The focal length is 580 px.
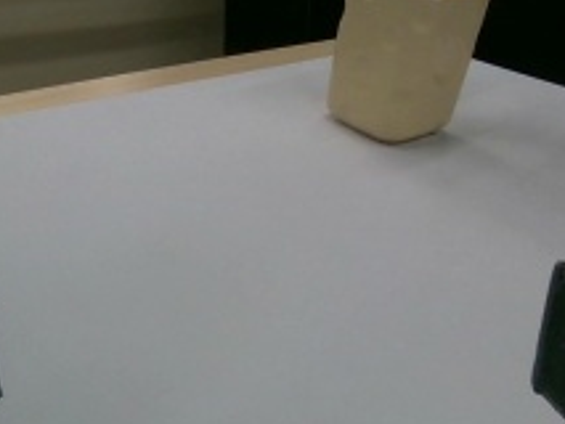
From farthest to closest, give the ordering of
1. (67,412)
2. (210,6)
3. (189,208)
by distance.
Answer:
1. (210,6)
2. (189,208)
3. (67,412)

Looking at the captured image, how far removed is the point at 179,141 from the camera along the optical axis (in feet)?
1.363

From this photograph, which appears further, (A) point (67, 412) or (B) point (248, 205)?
(B) point (248, 205)

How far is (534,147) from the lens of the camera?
19.30 inches

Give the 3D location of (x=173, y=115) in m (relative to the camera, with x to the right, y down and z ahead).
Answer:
(-0.087, -0.077, 0.457)

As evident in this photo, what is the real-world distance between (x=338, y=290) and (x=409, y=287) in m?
0.038

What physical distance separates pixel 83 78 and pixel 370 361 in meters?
1.586

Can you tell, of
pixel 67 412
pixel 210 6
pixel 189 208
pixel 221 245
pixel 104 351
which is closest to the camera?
pixel 67 412

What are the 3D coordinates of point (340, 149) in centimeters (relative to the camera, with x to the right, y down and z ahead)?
(4.1, -4.5, 43.8)

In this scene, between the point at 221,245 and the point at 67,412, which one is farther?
the point at 221,245

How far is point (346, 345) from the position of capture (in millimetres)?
256

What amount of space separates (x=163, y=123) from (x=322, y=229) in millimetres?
172

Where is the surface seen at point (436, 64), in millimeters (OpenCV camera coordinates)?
(106, -103, 430)

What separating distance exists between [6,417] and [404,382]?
6.19 inches

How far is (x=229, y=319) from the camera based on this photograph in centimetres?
25.9

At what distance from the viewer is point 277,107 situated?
497 mm

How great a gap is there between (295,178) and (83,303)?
0.590ft

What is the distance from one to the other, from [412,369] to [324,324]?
42 mm

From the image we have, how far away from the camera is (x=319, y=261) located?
1.017 feet

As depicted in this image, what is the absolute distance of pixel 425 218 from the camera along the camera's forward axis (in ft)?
1.199

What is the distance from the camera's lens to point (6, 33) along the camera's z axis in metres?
1.427

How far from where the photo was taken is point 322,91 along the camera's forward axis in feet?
1.789

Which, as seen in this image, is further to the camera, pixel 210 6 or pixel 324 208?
pixel 210 6
